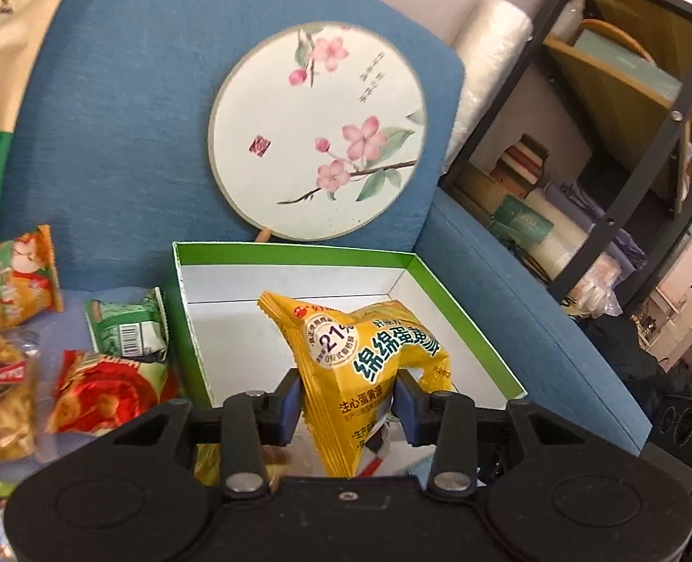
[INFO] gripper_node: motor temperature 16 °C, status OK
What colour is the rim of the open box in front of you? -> Green
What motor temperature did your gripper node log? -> 16 °C
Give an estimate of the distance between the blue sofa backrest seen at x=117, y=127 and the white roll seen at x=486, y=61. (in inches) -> approximately 17.3 in
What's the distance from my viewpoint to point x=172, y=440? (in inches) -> approximately 2.7 in
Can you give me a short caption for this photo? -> A black gripper holds a snack packet over an open box on a sofa.
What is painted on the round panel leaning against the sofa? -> It has pink blossoms and green leaves on dark branches, with some small writing.
